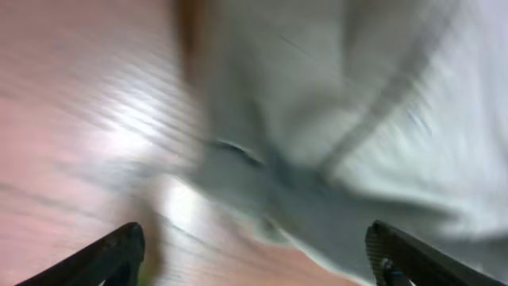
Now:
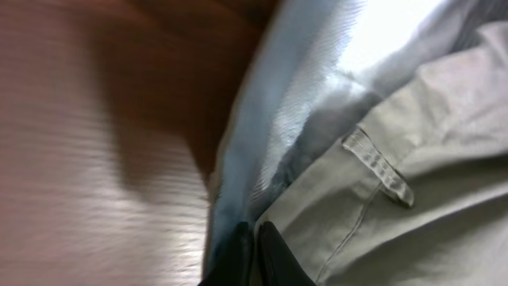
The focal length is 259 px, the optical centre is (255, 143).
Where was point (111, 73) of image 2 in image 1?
out of view
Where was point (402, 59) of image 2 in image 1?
out of view
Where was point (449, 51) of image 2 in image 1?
out of view
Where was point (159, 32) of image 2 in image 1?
out of view
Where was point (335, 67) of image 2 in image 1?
out of view
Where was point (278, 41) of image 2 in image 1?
out of view
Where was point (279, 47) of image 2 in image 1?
out of view
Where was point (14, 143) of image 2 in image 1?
out of view
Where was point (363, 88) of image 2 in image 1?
out of view
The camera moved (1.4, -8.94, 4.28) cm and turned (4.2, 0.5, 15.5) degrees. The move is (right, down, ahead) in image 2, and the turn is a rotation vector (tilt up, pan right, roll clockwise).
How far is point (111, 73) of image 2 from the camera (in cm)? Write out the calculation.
Match in image 1: out of view, so can't triangulate
Depth ≈ 9.6 cm
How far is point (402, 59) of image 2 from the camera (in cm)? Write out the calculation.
Match in image 1: out of view, so can't triangulate
Depth ≈ 12.3 cm
